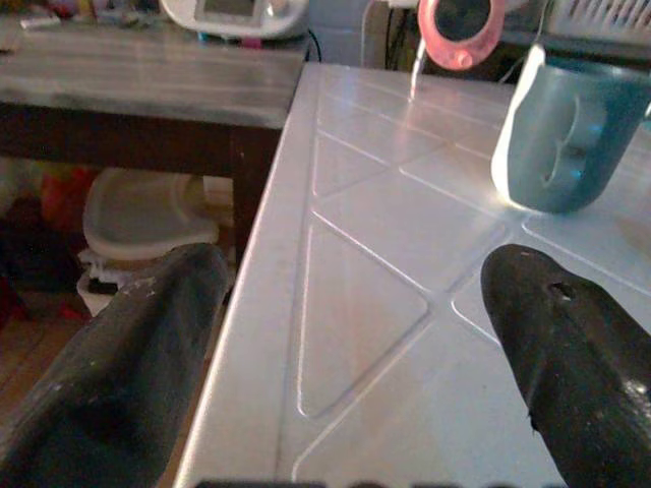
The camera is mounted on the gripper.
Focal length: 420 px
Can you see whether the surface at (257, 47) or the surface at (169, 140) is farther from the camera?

the surface at (257, 47)

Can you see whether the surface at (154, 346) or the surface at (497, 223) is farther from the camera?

the surface at (497, 223)

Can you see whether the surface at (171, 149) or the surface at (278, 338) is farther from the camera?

the surface at (171, 149)

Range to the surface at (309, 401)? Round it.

6 inches

